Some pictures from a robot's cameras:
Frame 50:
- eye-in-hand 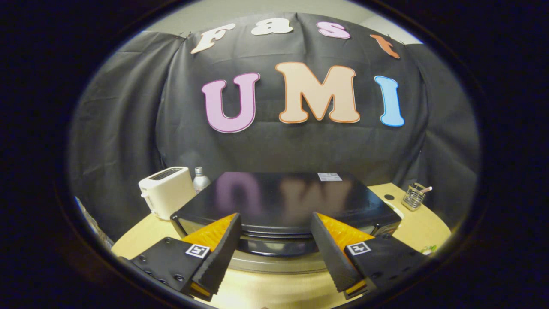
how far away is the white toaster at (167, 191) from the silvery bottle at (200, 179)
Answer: about 14.0 cm
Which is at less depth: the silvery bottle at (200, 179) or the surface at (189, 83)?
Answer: the silvery bottle at (200, 179)
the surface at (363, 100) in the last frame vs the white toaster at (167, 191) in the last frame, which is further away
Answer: the surface at (363, 100) in the last frame
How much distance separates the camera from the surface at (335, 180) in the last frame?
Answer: about 27.1 cm
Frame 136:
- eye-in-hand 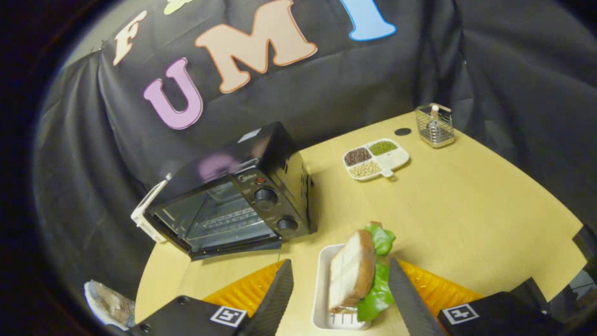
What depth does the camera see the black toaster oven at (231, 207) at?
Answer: about 53.6 cm
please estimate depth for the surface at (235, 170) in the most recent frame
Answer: about 30.0 cm
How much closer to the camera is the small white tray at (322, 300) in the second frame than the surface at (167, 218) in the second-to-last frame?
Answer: 10.2 cm
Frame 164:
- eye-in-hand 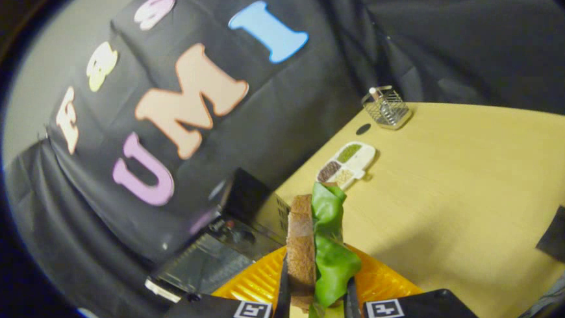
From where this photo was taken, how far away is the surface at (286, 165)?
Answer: about 77.1 cm
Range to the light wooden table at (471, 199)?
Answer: about 19.4 cm
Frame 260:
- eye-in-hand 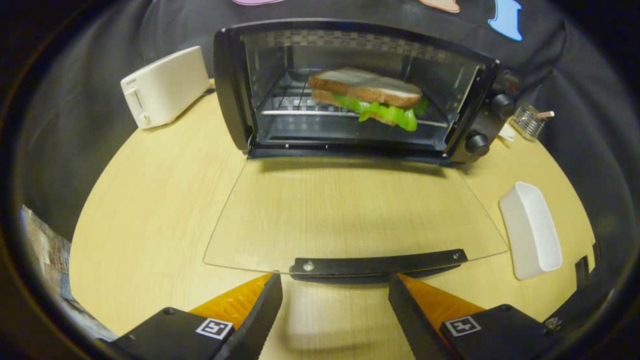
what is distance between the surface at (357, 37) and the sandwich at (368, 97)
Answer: about 11.1 cm
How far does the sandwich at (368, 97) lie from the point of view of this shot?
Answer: about 21.1 cm
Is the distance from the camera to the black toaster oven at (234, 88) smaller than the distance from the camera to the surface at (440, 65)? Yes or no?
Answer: yes
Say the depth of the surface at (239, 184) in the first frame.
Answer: about 26.2 cm
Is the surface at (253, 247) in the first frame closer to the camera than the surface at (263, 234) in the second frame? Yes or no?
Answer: yes
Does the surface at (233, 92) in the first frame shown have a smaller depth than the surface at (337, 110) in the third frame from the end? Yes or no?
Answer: yes
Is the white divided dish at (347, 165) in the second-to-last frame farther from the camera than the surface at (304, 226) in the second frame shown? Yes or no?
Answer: yes
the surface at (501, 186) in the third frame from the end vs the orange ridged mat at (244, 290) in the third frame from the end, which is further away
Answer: the surface at (501, 186) in the third frame from the end
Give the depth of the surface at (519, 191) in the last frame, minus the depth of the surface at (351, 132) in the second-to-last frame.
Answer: -46.3 cm
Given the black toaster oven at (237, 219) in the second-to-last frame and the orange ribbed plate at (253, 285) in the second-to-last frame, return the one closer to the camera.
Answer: the orange ribbed plate
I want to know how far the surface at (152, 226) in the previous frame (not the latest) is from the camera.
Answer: about 84.0 cm
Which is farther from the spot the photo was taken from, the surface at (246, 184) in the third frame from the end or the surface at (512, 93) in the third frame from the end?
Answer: the surface at (512, 93) in the third frame from the end
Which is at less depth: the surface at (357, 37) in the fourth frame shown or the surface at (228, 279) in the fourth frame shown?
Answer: the surface at (228, 279) in the fourth frame shown
